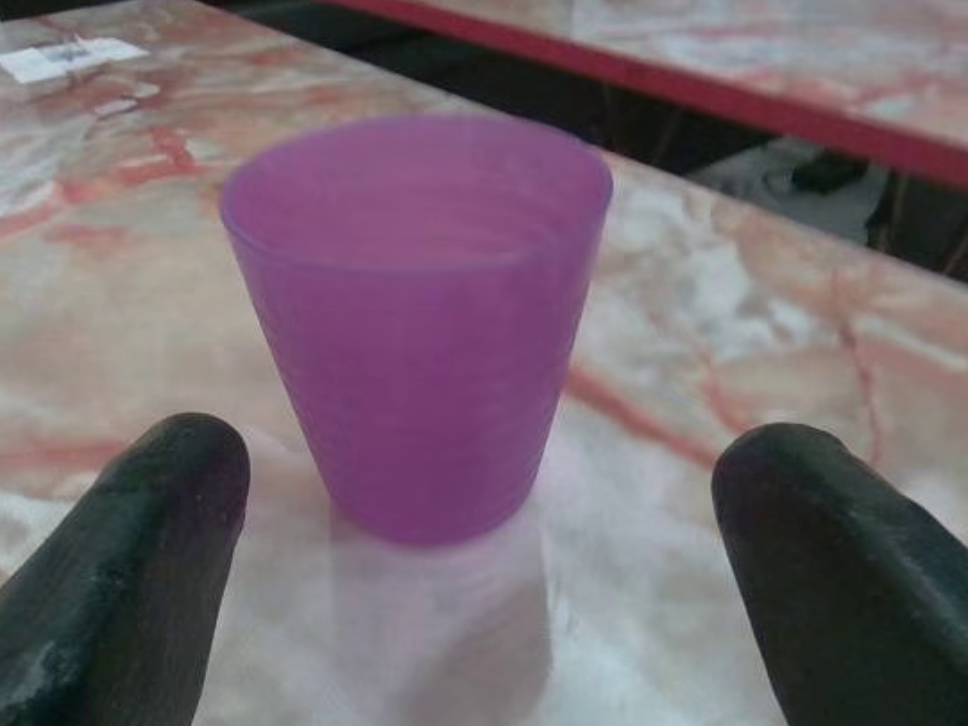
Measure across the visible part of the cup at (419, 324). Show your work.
Real size: about 6.2 cm
Opposite edges: (281, 375), (592, 262)
Size in pixels = sqrt((592 - 281)^2 + (375 - 262)^2) = 331 px
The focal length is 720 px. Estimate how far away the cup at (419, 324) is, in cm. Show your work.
Depth = focal length * real size / size in pixels = 720 * 6.2 / 331 = 13.5 cm
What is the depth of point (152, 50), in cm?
55.1
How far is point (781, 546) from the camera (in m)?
0.084
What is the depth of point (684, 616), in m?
0.152
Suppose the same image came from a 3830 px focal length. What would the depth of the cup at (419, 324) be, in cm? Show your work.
Depth = focal length * real size / size in pixels = 3830 * 6.2 / 331 = 71.7 cm
